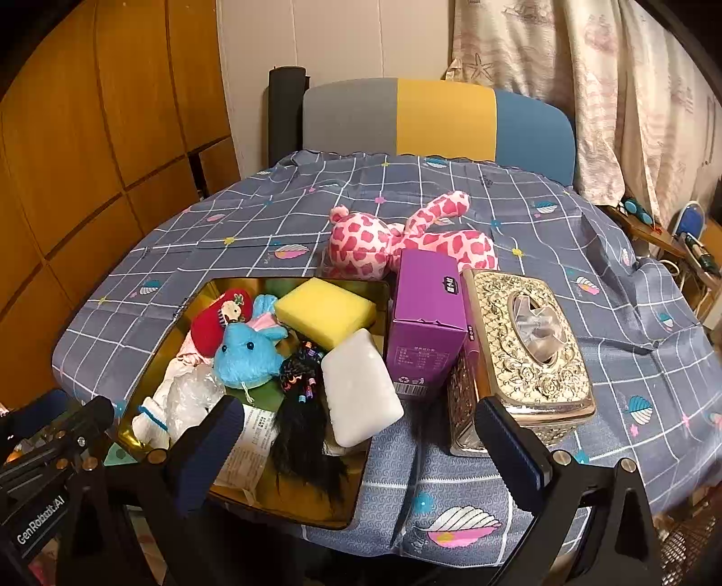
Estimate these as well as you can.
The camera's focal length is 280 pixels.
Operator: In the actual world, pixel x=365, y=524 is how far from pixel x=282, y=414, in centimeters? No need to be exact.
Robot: Roughly 13 cm.
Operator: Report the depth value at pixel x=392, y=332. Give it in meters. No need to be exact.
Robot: I'd estimate 0.21 m.
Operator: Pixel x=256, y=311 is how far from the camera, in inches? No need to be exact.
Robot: I'd estimate 14 in.
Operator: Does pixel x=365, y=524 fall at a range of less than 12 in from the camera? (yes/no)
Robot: yes
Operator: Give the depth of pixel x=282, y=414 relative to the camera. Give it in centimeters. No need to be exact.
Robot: About 25 cm from the camera.
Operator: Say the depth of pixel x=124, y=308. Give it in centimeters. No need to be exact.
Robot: Its depth is about 43 cm.
